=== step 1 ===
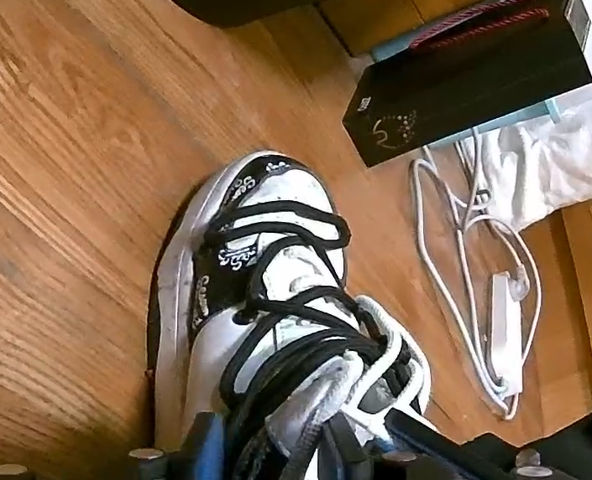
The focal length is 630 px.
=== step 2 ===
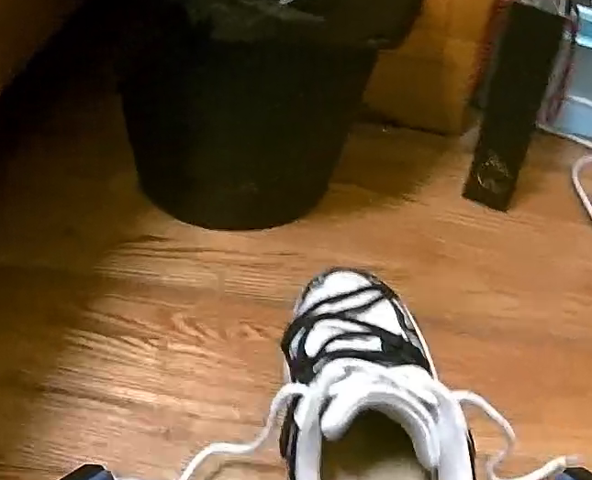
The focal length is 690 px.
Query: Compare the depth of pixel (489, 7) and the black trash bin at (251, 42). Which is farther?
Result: I'd go with pixel (489, 7).
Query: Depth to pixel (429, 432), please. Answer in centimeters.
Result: 33.6 cm, roughly.
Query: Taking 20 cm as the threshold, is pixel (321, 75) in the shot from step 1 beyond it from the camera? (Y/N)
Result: Y
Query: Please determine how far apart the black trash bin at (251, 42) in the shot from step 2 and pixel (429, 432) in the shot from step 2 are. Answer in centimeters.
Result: approx 27.9 cm
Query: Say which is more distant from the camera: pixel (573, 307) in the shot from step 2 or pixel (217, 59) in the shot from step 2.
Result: My answer is pixel (573, 307) in the shot from step 2.
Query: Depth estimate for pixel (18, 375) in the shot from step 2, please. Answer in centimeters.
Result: Roughly 45.4 cm.
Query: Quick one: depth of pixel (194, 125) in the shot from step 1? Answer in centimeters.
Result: Its depth is about 34.2 cm.
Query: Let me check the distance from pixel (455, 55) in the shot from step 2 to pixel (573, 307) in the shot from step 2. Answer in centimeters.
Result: Roughly 30.9 cm.
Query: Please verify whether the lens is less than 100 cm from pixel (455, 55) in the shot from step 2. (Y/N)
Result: Y
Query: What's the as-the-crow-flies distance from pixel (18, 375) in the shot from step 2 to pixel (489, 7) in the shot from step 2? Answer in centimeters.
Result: Estimated: 57.1 cm.
